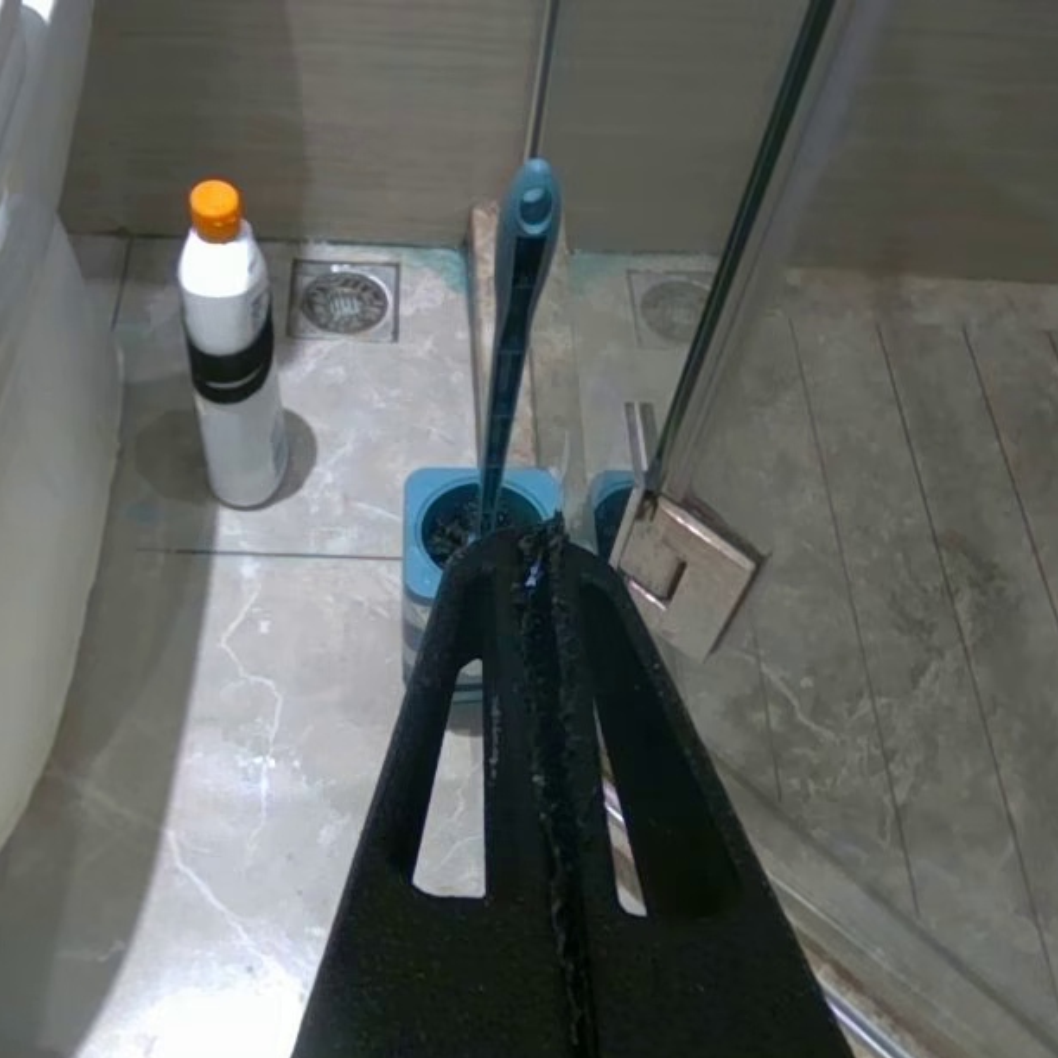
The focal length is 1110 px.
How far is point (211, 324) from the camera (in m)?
0.692
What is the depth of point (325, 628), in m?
0.805
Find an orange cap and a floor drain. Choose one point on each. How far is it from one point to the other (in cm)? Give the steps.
Orange cap: at (216, 210), depth ≈ 65.6 cm
Floor drain: at (339, 291), depth ≈ 96.0 cm
Offset in the image plane ≈ 6.6 cm
Depth offset = 96.0 - 65.6 = 30.4 cm
Total distance = √(offset in the image plane² + depth offset²) = √(6.6² + 30.4²) = 31.1 cm
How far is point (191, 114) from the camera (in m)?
0.883
